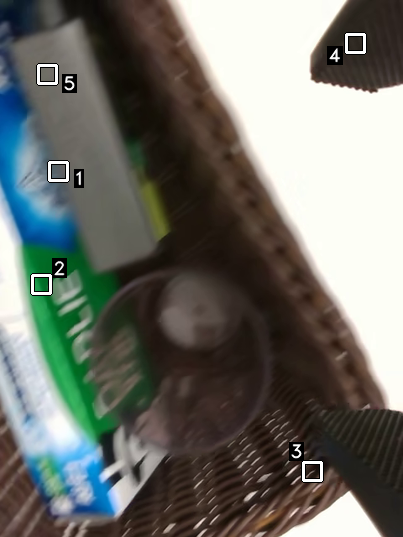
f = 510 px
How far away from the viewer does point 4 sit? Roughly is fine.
Point 4 sits about 10 centimetres away.

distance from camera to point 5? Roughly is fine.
That's 21 centimetres.

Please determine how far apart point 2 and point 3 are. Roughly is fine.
Roughly 14 centimetres in a straight line.

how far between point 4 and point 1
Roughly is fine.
I get 15 centimetres.

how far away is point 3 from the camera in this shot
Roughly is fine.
22 centimetres or so.

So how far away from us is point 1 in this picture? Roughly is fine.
Looks like 22 centimetres.

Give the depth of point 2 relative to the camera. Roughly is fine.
22 centimetres.

